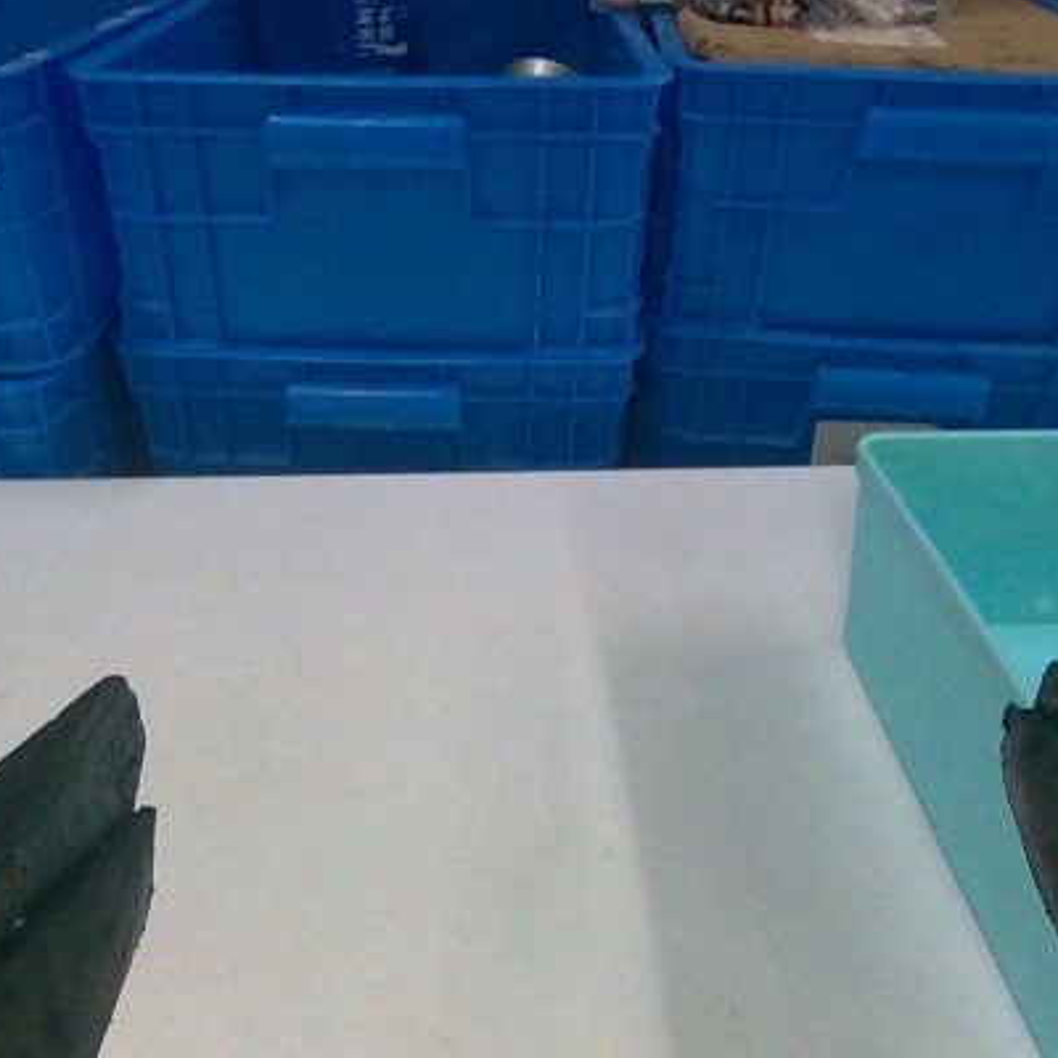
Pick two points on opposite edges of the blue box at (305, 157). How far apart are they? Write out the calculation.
True size ≈ 28.7 cm
Edges: (102, 154), (647, 164)
Size in pixels = sqrt((647 - 102)^2 + (164 - 154)^2) = 545 px
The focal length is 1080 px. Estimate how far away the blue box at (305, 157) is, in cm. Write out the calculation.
Depth = focal length * true size / size in pixels = 1080 * 28.7 / 545 = 56.9 cm
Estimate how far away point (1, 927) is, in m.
0.075
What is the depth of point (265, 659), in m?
0.468
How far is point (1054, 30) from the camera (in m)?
0.740
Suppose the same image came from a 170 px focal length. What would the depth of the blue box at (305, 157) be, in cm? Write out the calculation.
Depth = focal length * true size / size in pixels = 170 * 28.7 / 545 = 9.0 cm
